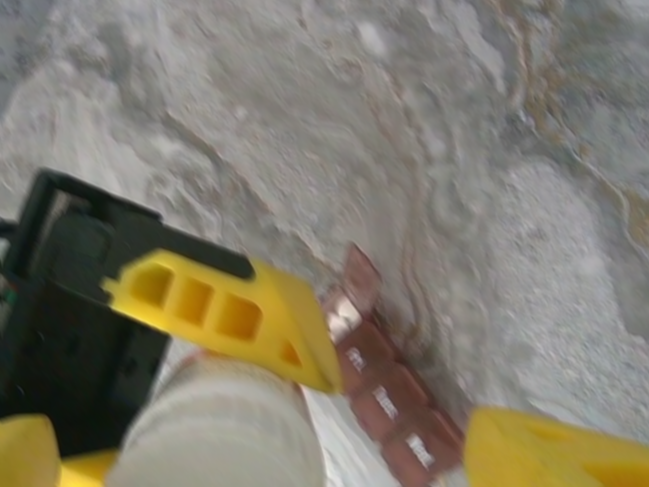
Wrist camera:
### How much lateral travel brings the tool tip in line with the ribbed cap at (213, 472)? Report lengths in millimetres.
Left by 8 mm

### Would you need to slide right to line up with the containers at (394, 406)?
Yes

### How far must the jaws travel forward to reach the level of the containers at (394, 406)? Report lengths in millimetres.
~144 mm

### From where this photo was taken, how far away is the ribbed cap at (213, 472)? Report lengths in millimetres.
~85 mm

